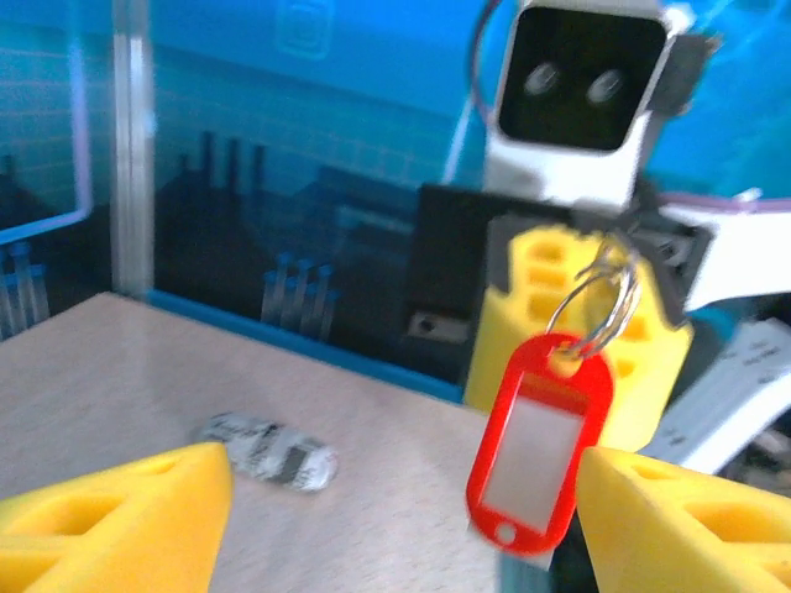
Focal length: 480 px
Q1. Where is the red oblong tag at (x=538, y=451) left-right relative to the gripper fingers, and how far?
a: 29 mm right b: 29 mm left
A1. a

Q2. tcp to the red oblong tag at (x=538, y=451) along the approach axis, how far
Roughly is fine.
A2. 10 mm

